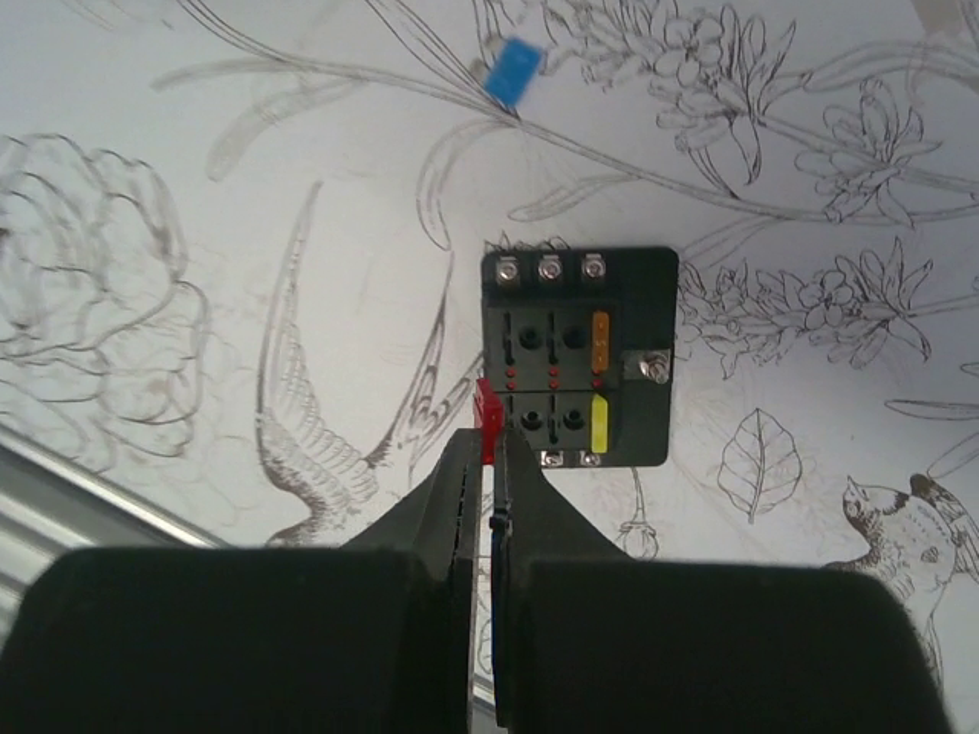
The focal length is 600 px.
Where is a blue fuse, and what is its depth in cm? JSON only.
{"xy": [517, 61], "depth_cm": 19.7}
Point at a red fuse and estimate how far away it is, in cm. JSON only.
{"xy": [487, 405], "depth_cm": 13.8}
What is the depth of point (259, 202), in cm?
21.7
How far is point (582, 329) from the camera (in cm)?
20.7
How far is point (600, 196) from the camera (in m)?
0.212
